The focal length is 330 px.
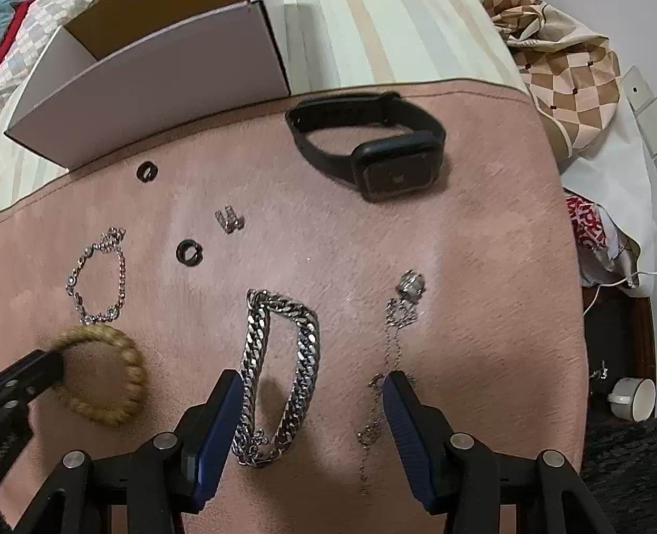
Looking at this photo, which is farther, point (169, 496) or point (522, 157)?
point (522, 157)

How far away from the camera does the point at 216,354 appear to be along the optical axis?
0.458 ft

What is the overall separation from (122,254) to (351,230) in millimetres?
126

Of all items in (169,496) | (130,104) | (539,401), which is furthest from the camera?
(130,104)

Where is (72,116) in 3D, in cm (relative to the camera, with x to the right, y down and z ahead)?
(-14.6, -9.2, 13.0)

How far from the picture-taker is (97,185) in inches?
6.70

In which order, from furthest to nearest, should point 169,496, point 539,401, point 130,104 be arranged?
point 130,104, point 539,401, point 169,496

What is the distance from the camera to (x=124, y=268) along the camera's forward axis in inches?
6.08

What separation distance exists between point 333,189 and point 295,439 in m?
0.115

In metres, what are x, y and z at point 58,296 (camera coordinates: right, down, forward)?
(-0.175, 0.015, 0.157)

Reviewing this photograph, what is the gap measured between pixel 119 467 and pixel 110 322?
11.4 centimetres

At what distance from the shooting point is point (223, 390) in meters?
0.092

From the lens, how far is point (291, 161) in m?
0.157

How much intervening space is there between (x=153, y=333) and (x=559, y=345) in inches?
7.95

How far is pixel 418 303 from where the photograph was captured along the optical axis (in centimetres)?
13.6

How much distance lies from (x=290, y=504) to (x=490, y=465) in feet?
0.344

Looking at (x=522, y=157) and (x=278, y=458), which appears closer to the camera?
(x=278, y=458)

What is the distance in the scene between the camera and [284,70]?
0.147 metres

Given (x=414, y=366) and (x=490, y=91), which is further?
(x=490, y=91)

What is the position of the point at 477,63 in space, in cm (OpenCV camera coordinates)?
(9.6, -13.2, 16.3)

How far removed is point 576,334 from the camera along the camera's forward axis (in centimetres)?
12.6

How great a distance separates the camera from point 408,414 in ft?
0.275

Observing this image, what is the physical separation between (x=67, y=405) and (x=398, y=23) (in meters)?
0.331
